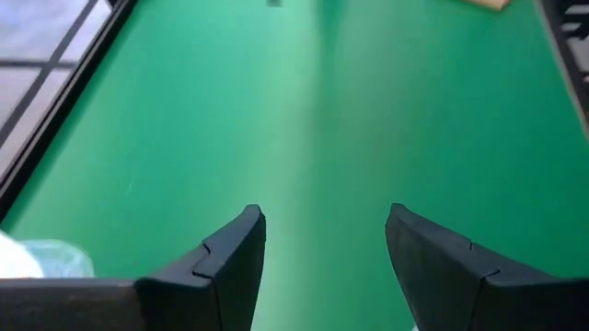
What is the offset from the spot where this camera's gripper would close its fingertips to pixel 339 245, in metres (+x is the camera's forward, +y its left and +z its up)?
(0.227, -0.037, -0.067)

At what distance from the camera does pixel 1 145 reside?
162.6cm

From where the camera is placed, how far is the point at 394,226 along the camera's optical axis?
97 millimetres

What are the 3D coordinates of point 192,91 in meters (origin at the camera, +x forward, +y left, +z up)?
(0.469, 0.165, 0.122)

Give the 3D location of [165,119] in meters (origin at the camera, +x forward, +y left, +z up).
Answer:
(0.446, 0.199, 0.075)

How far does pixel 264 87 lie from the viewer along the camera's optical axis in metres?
0.461

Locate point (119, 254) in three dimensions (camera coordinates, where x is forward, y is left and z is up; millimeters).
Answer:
(351, 212, -102)

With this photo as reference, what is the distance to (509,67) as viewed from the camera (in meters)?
0.443

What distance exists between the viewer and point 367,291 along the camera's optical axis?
0.312 meters

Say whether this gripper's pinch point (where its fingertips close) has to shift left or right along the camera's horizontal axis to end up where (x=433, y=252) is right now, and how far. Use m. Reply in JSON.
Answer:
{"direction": "right", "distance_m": 0.024}

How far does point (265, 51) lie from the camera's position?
500 millimetres

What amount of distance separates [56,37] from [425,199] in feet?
9.494

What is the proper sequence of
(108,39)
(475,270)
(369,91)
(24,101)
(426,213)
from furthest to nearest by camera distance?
(24,101)
(108,39)
(369,91)
(426,213)
(475,270)

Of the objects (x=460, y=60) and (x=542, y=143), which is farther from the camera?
(x=460, y=60)

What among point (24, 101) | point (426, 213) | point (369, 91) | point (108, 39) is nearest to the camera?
point (426, 213)

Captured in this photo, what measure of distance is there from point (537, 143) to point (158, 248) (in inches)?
19.31

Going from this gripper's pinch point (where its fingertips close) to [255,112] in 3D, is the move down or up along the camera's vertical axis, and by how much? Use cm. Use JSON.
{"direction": "up", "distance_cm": 10.2}

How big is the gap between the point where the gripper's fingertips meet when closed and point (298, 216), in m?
0.250

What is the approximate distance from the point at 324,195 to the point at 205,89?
10.19 inches

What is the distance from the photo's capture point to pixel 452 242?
0.074 m

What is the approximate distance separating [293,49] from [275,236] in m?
0.319

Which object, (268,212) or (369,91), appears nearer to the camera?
(268,212)

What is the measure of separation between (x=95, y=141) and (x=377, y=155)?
407 mm

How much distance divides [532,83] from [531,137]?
100mm

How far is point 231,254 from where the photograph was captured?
68mm

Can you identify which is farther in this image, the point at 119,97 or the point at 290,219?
the point at 119,97

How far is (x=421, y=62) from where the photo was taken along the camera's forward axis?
462 mm
